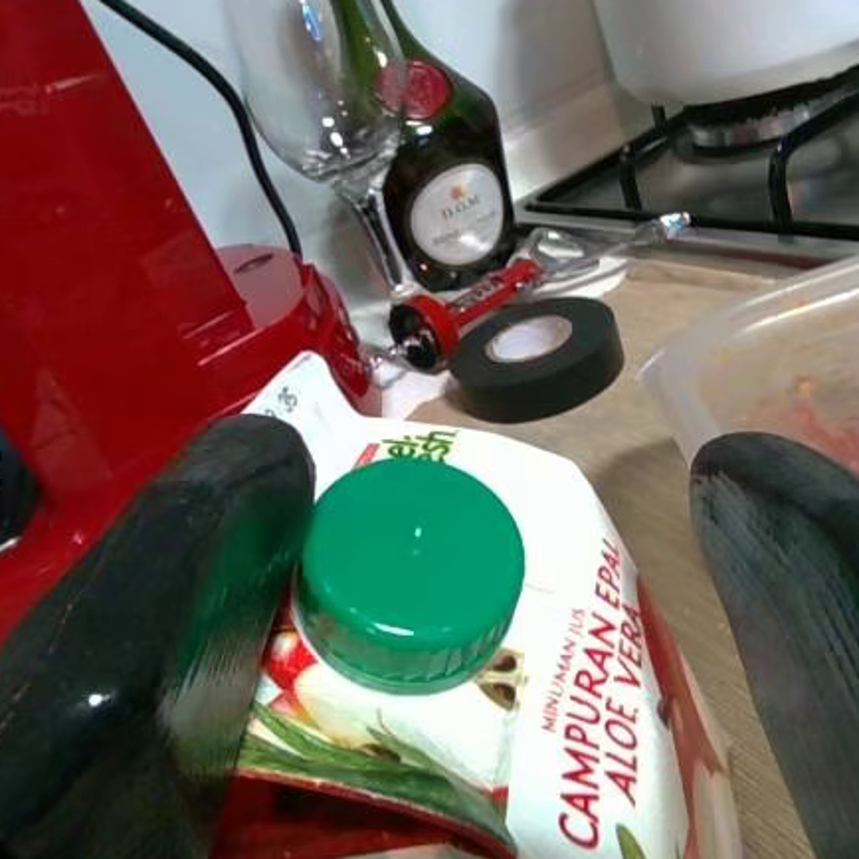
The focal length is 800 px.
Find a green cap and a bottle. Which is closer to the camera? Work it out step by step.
Green cap: at (414, 563), depth ≈ 9.0 cm
Bottle: at (450, 202), depth ≈ 43.4 cm
Comparison: 9.0 < 43.4
Closer: green cap
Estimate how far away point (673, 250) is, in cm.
39.7
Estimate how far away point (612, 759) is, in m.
0.09
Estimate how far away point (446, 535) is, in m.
0.09
